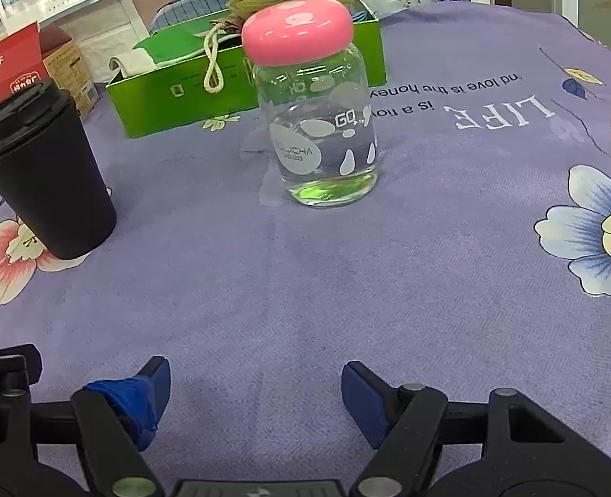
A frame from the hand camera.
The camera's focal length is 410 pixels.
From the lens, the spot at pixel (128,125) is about 40.6 centimetres away.
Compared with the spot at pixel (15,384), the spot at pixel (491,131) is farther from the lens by 20.6 centimetres.
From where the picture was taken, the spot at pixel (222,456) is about 15.6 centimetres away.
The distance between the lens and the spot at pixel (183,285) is 23.9 centimetres.
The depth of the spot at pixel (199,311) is 22.0 centimetres.
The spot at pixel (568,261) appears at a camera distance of 19.6 centimetres.
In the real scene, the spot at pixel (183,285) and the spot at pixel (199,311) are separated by 2.6 centimetres, point to point.
